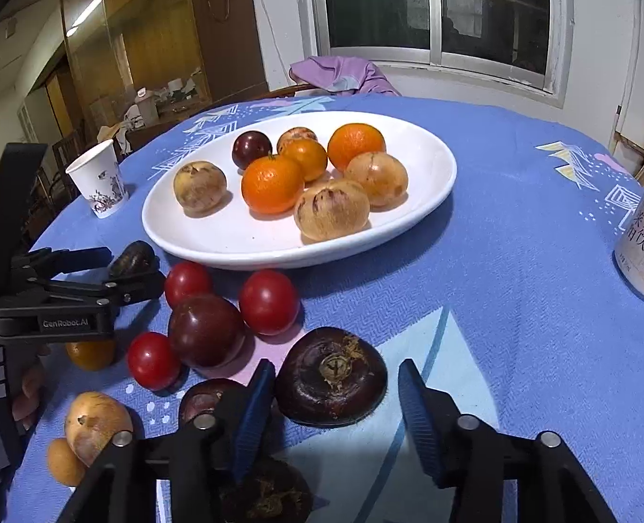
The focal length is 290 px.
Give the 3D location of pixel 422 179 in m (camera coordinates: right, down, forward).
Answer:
(0.078, -0.066, 0.215)

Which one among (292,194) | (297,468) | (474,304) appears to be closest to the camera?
(297,468)

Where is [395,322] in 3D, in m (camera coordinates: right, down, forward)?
(0.038, 0.031, 0.145)

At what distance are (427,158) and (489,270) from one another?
0.11 metres

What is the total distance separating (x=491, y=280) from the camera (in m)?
0.16

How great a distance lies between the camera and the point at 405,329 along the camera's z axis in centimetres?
14.1

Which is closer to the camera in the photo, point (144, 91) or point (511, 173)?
point (511, 173)

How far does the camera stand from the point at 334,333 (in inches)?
4.80

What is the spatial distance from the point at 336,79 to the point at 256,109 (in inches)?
24.15

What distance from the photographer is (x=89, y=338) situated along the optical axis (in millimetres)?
113

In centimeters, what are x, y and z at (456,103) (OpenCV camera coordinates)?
(22.6, -28.2, 41.7)

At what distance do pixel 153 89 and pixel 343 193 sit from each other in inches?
74.25

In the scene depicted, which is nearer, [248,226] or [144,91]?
[248,226]

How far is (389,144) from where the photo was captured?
0.886ft

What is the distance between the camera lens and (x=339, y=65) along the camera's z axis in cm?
90.3

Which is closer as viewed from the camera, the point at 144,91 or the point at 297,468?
the point at 297,468

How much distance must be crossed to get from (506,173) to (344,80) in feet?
2.85

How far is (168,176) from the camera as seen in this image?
24.6 cm

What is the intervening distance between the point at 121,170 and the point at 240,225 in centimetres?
37.7

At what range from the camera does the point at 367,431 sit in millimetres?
108

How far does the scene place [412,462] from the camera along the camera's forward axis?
0.310ft

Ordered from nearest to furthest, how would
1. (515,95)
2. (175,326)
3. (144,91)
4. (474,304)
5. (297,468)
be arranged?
(297,468)
(175,326)
(474,304)
(515,95)
(144,91)

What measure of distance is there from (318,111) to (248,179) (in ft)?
0.94
